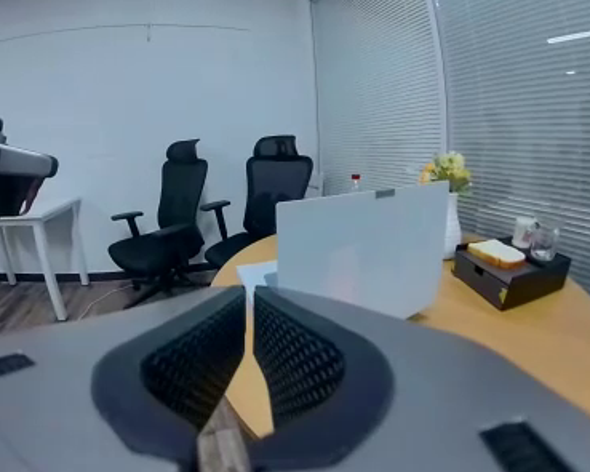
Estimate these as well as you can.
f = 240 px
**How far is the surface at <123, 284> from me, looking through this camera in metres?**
1.75 meters

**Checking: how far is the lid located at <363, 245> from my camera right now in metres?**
0.32 meters

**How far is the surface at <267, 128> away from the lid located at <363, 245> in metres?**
1.85 meters

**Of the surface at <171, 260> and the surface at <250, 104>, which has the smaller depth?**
The surface at <171, 260>

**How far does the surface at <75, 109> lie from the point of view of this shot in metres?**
1.21 meters

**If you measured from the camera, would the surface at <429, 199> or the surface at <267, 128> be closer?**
The surface at <429, 199>

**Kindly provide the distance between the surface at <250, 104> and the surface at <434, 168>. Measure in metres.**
1.63 meters

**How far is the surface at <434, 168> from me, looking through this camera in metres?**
0.66 meters

